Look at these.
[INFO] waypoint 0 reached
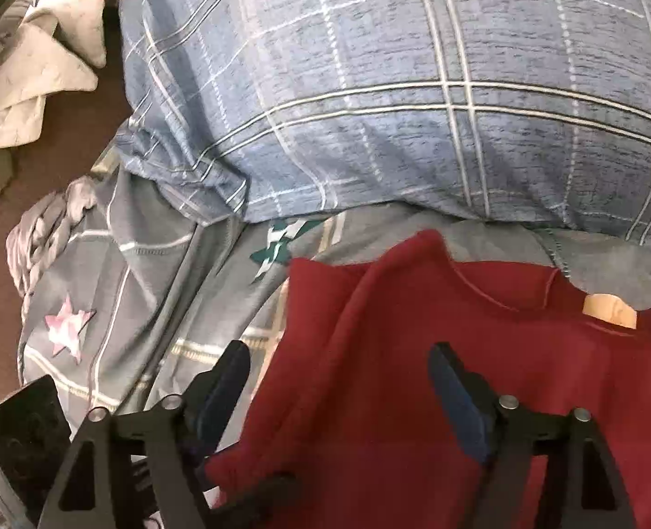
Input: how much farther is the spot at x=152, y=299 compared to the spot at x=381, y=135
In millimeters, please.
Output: 80
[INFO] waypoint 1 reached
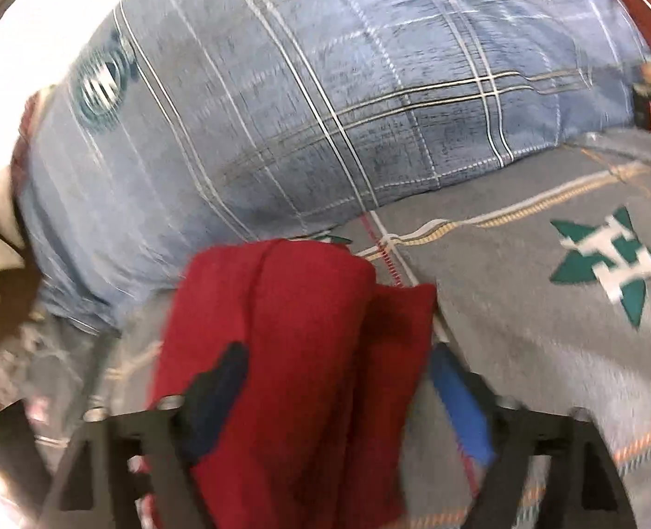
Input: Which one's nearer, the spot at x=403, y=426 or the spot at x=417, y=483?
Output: spot at x=417, y=483
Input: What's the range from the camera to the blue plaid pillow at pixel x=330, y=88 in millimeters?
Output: 221
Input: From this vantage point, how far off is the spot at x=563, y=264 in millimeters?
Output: 130
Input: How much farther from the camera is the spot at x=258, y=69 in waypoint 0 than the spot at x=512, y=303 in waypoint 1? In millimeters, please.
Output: 51
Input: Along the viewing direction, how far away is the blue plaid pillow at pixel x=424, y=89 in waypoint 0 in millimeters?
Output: 143
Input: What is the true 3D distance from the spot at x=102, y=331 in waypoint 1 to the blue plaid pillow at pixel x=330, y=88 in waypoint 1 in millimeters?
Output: 587
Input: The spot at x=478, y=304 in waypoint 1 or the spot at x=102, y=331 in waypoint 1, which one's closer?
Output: spot at x=478, y=304 in waypoint 1
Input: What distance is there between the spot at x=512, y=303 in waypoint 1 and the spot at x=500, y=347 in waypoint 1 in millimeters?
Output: 28
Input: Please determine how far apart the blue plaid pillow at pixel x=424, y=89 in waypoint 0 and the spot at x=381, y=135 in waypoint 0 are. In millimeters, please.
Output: 46
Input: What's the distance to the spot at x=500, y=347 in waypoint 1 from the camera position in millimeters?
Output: 128
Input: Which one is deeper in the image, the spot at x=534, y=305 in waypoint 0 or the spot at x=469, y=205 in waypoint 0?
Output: spot at x=469, y=205 in waypoint 0
